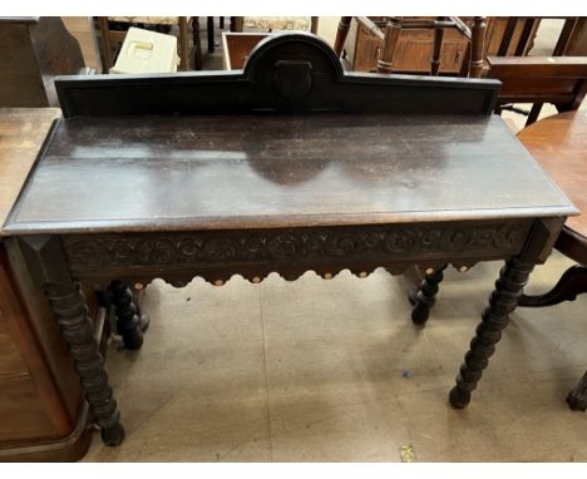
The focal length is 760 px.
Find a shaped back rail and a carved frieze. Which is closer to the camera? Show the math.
Shaped back rail: at (277, 89), depth ≈ 207.3 cm
Carved frieze: at (297, 245), depth ≈ 188.0 cm
Comparison: 188.0 < 207.3
Closer: carved frieze
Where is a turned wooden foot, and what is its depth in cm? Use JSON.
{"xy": [75, 329], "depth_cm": 194.7}
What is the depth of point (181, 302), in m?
2.776
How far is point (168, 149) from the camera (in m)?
1.972
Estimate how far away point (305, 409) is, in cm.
244.2
